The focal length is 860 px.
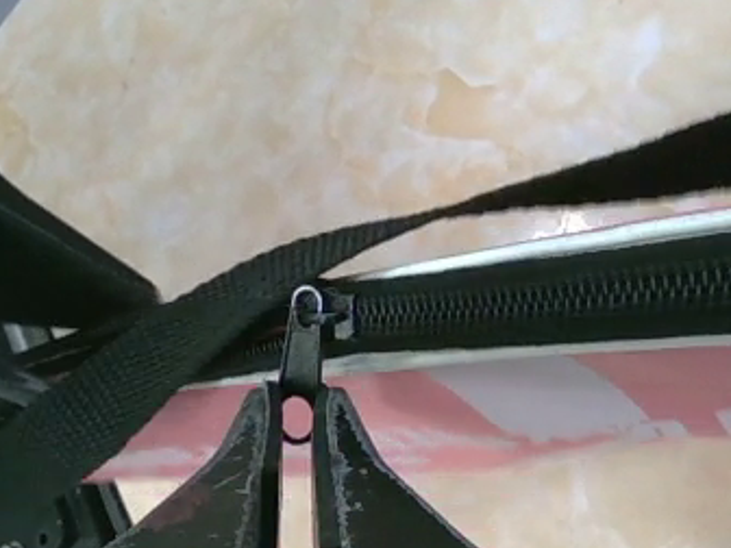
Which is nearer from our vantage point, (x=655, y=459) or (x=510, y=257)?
(x=510, y=257)

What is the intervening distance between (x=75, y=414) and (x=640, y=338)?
10.5 cm

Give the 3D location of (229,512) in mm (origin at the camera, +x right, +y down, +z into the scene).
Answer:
(-14, 25, 89)

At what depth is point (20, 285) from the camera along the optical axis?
195mm

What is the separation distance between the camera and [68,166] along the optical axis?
1.632ft

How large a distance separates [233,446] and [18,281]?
0.348 feet

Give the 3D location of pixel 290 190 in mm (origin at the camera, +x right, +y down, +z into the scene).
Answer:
(-36, -39, 402)

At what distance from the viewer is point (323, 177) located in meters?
0.394

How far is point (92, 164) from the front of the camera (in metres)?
0.486

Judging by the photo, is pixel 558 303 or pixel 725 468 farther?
pixel 725 468

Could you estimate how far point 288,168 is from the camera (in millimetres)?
407

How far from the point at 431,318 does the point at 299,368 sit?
0.024 m

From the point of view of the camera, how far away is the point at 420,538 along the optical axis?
84mm

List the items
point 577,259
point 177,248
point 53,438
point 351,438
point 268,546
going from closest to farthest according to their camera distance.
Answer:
point 268,546 → point 351,438 → point 577,259 → point 53,438 → point 177,248

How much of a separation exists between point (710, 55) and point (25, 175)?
0.393 m

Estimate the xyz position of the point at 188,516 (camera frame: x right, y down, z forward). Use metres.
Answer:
(-0.019, 0.025, 0.088)

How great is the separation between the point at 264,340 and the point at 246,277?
0.013m

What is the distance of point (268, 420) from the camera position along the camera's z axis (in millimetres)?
122

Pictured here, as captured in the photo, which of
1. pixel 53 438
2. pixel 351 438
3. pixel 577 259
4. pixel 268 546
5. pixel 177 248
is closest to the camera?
pixel 268 546

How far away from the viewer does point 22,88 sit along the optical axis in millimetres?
544

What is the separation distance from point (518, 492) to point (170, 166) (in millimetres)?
252

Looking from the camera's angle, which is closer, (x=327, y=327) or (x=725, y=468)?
(x=327, y=327)

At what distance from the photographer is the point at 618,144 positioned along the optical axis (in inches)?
12.76
